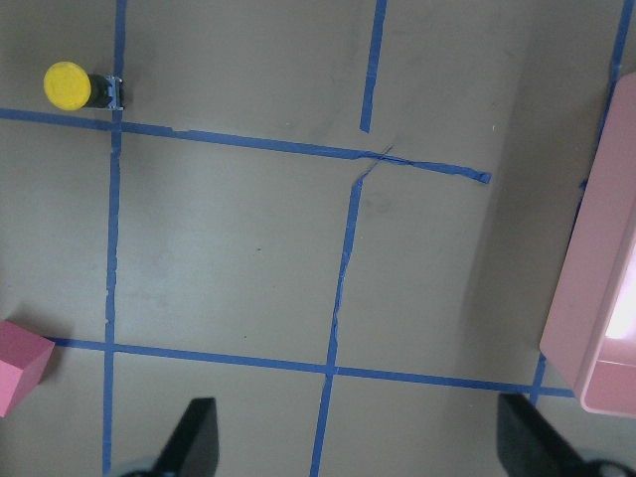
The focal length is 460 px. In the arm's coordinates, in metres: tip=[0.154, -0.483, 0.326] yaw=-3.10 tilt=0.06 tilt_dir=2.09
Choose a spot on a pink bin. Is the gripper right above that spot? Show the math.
Pink bin: at (588, 342)
Going straight down, the gripper lands at: (325, 247)
Offset right in the image ≈ 0.234 m
Offset up in the image ≈ -0.078 m
Image right, in the arm's axes = (cos(yaw), sin(yaw)) = (cos(-3.10), sin(-3.10)) = (-0.999, -0.042)
Image up, in the arm's axes = (-sin(yaw), cos(yaw)) = (0.042, -0.999)
Move = offset right × image right + offset up × image up = 0.234 × (-0.999, -0.042) + (-0.078) × (0.042, -0.999) = (-0.237, 0.068) m
Goal = tip + move = (0.154, -0.483) + (-0.237, 0.068) = (-0.083, -0.415) m
Length of the move = √((-0.237)² + 0.068²) = 0.247 m
Lined up (within 0.02 m)? 0.247 ≥ 0.02, so no
